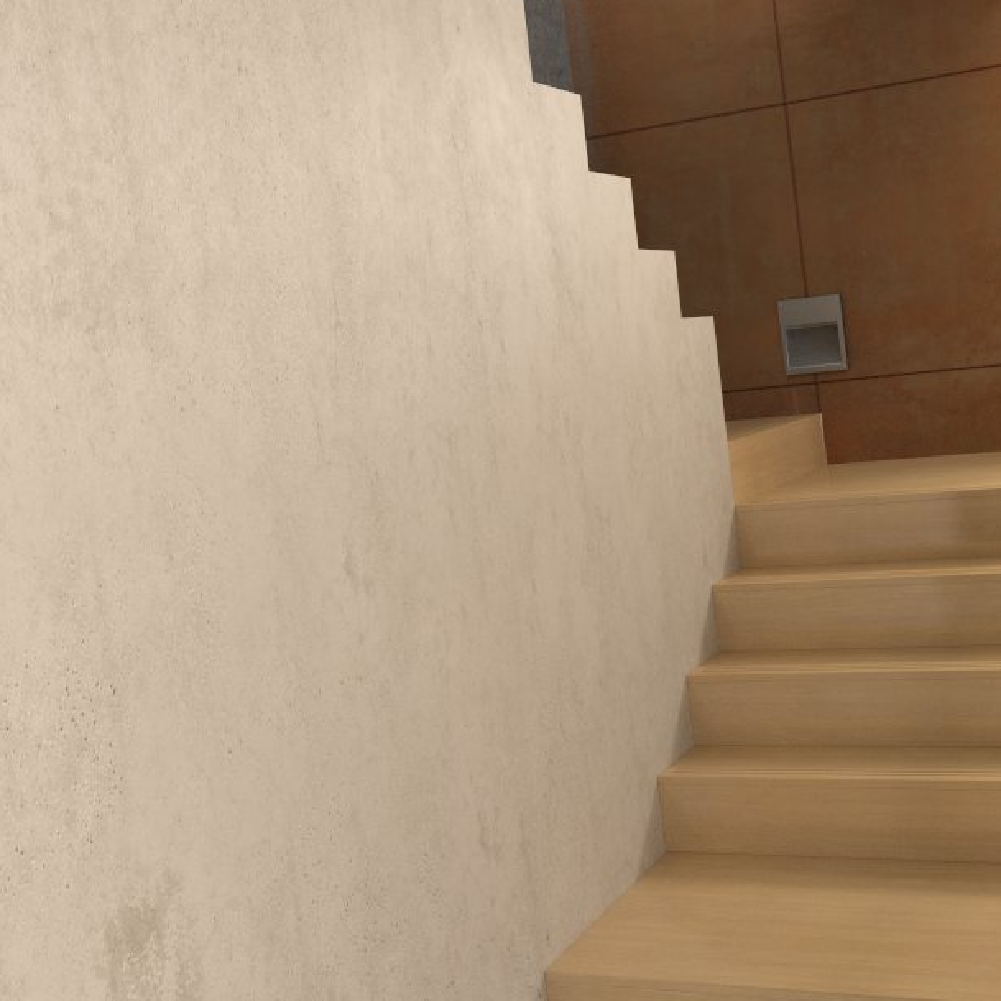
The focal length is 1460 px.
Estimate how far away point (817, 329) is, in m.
5.025
